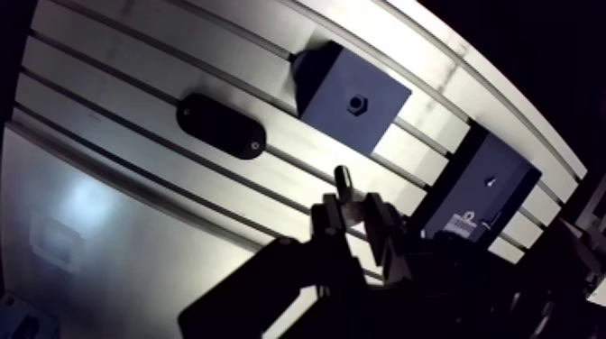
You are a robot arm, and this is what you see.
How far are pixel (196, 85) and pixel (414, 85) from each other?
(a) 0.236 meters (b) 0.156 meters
(a) 0.236 meters

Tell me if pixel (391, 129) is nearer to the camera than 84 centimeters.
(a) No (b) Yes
(b) Yes

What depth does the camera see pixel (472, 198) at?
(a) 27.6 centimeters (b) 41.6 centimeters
(b) 41.6 centimeters

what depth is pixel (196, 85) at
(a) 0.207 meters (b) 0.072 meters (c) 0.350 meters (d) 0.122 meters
(c) 0.350 meters

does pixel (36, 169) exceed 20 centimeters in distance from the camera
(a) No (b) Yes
(b) Yes

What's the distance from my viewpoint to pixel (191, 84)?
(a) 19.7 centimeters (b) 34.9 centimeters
(b) 34.9 centimeters

